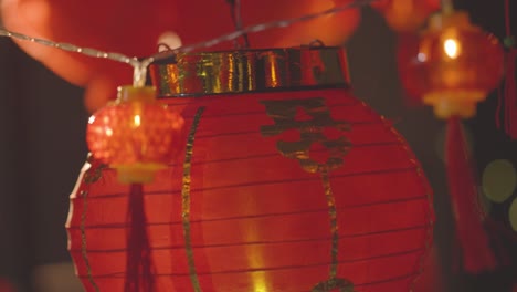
(1) Camera-to-lantern tassel at [466, 202] range? (in cm) Format: JSON
Solution: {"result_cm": 78.3}
(2) longest dimension the red lantern in background at [455, 97]
(in cm) Format: JSON
Solution: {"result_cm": 13.0}
(3) how long the lantern tassel at [466, 202] is? (in cm) Format: JSON
Solution: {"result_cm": 7.9}
(4) Work out how far the gold top rim of lantern is from the camera's viewpoint. (in cm) Format: JSON
Solution: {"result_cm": 85.6}
(5) Tell me the distance between the lantern tassel at [466, 202] and the red lantern in background at [455, 97]. (in cm) Format: JSON
Solution: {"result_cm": 5.9}
(6) How wide is the red lantern in background at [455, 97] where the fingers would close on it? (in cm) Format: JSON
Solution: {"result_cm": 4.3}
(7) How wide is the lantern tassel at [466, 202] where the fingers would close on it? (in cm) Format: JSON
Solution: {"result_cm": 1.2}
